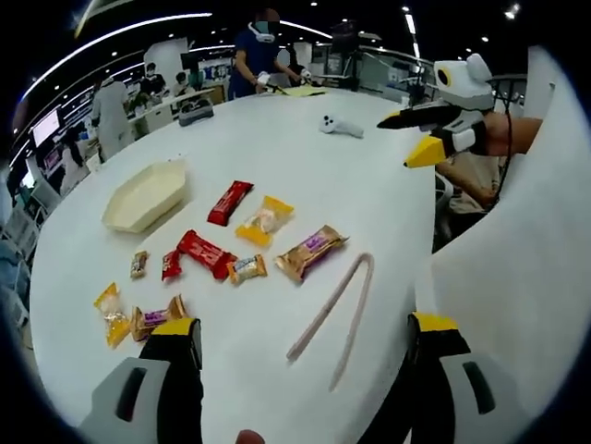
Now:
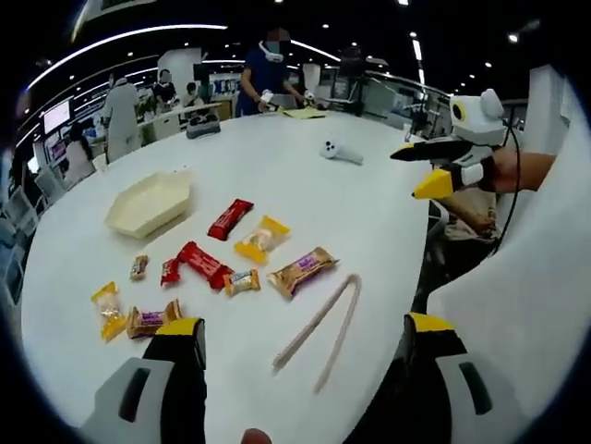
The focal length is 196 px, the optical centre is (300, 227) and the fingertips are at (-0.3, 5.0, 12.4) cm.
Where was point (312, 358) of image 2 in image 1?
[327, 347]
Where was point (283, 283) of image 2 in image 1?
[291, 266]
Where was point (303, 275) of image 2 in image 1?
[312, 256]
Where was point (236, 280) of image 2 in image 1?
[241, 268]
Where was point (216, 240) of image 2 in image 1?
[216, 226]
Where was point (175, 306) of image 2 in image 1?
[179, 302]
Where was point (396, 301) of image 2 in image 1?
[410, 280]
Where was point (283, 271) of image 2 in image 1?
[289, 254]
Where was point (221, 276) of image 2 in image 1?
[224, 264]
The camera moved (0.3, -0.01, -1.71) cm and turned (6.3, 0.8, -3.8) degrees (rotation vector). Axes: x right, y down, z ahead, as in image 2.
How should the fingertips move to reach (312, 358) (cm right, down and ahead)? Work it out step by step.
Match in image 1: (327, 347)
Lens distortion: too large to triangulate
Depth: about 16.0 cm
Right of the camera: about 1.2 cm
Down from the camera: about 12.8 cm
Offset = (right, down, depth) - fingertips = (1.2, 12.8, 16.0) - (-0.3, 5.0, 12.4) = (1.5, 7.8, 3.6) cm
Would closing now pinch that exact spot? no
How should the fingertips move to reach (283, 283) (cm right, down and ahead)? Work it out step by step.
Match in image 1: (291, 266)
Lens distortion: small
With the camera's turn undone = (291, 266) rotated by (-6.3, -0.8, 3.8) degrees = (285, 288)
Parallax in y = 288 - 283 = 5 px, too small to triangulate
Depth: about 21.7 cm
Right of the camera: about -1.9 cm
Down from the camera: about 6.4 cm
Offset = (right, down, depth) - fingertips = (-1.9, 6.4, 21.7) - (-0.3, 5.0, 12.4) = (-1.6, 1.4, 9.3) cm
Would closing now pinch that exact spot? no
